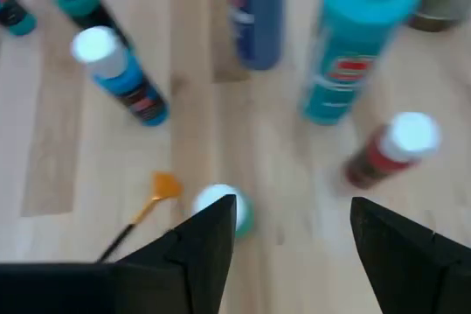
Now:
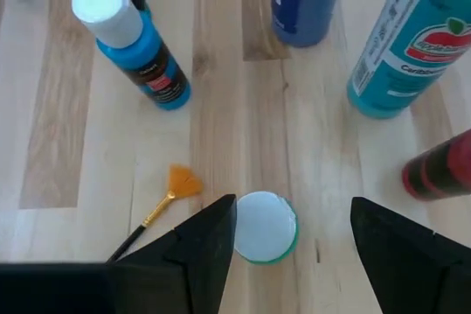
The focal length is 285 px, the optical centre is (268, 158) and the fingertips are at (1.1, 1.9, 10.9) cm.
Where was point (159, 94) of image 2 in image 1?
[142, 113]
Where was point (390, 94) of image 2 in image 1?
[328, 106]
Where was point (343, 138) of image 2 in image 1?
[297, 143]
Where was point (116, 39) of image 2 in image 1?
[108, 71]
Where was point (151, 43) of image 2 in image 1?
[135, 72]
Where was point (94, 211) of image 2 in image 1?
[88, 214]
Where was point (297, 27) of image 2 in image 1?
[255, 54]
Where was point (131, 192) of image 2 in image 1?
[120, 196]
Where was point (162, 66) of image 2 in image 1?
[144, 91]
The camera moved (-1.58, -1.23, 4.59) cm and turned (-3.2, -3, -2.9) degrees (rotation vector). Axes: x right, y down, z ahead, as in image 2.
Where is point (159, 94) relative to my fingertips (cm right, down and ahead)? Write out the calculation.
Match in image 1: (142, 113)
Lens distortion: small
With the camera's turn undone = (142, 113) rotated by (3.2, 3, 2.9) degrees = (161, 92)
Shift in x = 161 - 159 = 2 px, too small to triangulate
Depth: about 20.4 cm
Right of the camera: about -7.9 cm
Down from the camera: about -4.7 cm
From the fingertips = (right, down, depth) - fingertips = (-7.9, -4.7, 20.4) - (1.1, 1.9, 10.9) = (-9.0, -6.6, 9.5) cm
Between the fingers? no
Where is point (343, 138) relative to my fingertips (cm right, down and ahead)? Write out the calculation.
Match in image 1: (297, 143)
Lens distortion: small
With the camera's turn undone = (297, 143) rotated by (3.2, 3, 2.9) degrees = (313, 129)
Shift in x = 313 - 343 = -30 px
Pixels from centre = 313 - 268 = 45 px
Depth = (focal length * move right - pixels from centre * move ahead) / shift = (285 * (-1.58) - 45 * 4.59) / (-30) = (-450.3 - 206.55) / (-30) = -656.85 / (-30) = 21.9 cm
Right of the camera = (x - centre x) * depth / focal length = (343 - 268) * 21.9 / 285 = 5.8 cm
Down from the camera = (y - centre y) * depth / focal length = (138 - 158) * 21.9 / 285 = -1.5 cm
From the fingertips = (right, down, depth) - fingertips = (5.8, -1.5, 21.9) - (1.1, 1.9, 10.9) = (4.7, -3.4, 11.0) cm
Between the fingers? no
